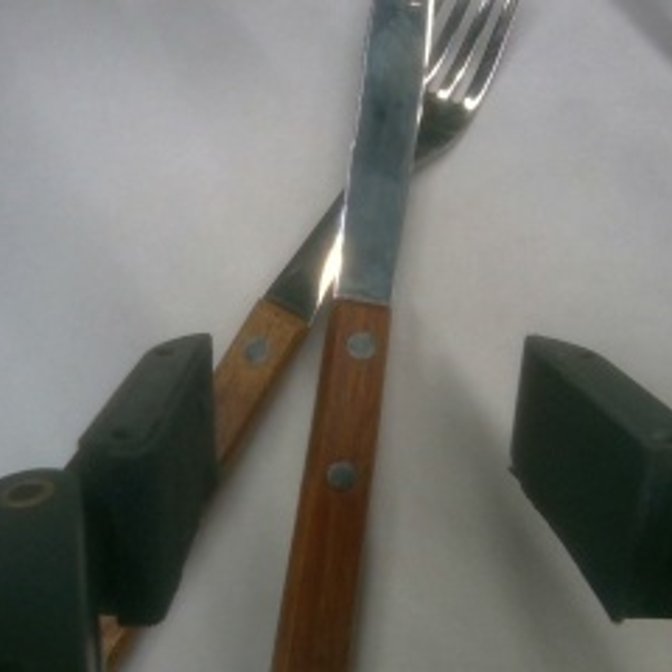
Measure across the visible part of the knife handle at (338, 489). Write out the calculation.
Actual span ≈ 1.3 cm
Endpoints: (303, 484), (367, 494)
Apparent span = sqrt((367 - 303)^2 + (494 - 484)^2) = 65 px
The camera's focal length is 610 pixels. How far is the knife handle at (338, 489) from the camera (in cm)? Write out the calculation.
Distance = focal length * actual span / apparent span = 610 * 1.3 / 65 = 12.2 cm
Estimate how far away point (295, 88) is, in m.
0.155
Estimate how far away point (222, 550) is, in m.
0.137
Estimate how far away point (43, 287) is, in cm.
15.9
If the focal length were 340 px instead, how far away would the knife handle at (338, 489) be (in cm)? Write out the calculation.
Distance = focal length * actual span / apparent span = 340 * 1.3 / 65 = 6.8 cm
